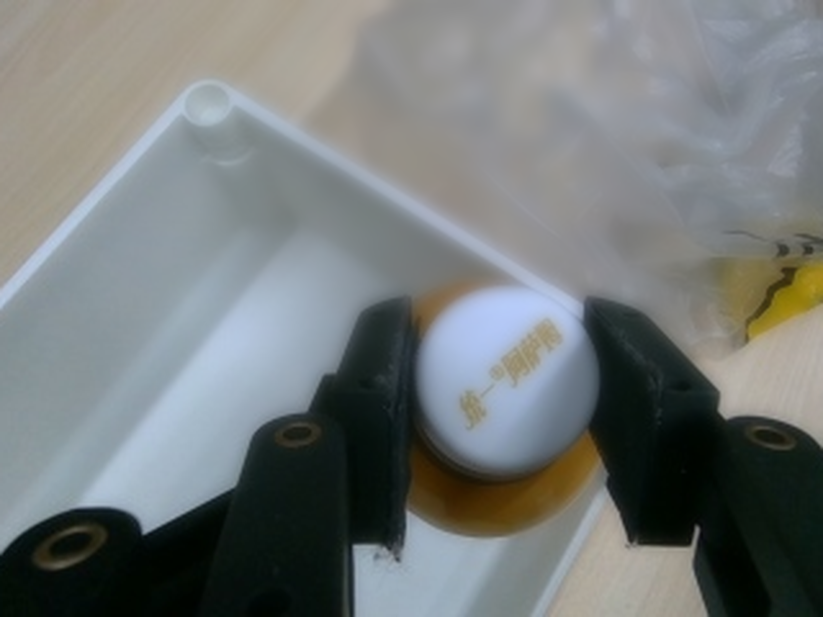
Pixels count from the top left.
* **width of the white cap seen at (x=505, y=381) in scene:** 29 mm
